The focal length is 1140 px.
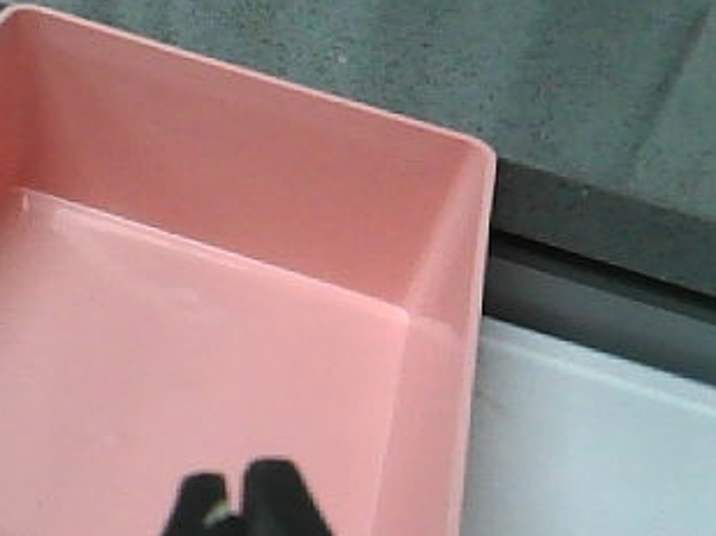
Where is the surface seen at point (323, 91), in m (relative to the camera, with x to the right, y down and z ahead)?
(-0.016, -0.083, 0.537)

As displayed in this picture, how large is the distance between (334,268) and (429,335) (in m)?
0.091

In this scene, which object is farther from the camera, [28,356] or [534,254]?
[534,254]

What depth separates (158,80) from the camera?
1.732 feet

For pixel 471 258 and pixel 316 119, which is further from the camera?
pixel 316 119

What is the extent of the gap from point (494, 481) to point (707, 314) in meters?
0.156

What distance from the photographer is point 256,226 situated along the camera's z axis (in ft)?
1.863

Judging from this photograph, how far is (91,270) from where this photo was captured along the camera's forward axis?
537 mm

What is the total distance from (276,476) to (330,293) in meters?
0.465

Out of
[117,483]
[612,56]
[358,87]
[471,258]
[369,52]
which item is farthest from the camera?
[612,56]

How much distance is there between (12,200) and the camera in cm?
56.0

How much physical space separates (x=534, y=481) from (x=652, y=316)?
0.412 feet

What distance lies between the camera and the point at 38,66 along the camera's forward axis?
1.743ft

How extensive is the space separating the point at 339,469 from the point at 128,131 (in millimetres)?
193

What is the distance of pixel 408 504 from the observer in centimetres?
41.5

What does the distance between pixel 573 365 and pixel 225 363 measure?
0.610ft

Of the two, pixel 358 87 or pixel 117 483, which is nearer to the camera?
pixel 117 483

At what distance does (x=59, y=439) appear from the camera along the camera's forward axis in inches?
17.63

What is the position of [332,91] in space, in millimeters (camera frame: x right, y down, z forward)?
(-12, -86, 555)

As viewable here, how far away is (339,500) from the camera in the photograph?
467 millimetres

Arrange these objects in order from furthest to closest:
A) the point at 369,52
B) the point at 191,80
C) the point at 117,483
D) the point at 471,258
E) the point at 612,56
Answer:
the point at 612,56, the point at 369,52, the point at 191,80, the point at 471,258, the point at 117,483

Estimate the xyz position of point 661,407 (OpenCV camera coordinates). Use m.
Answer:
(0.148, 0.068, 0.588)

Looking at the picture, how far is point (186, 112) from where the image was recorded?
21.08 inches
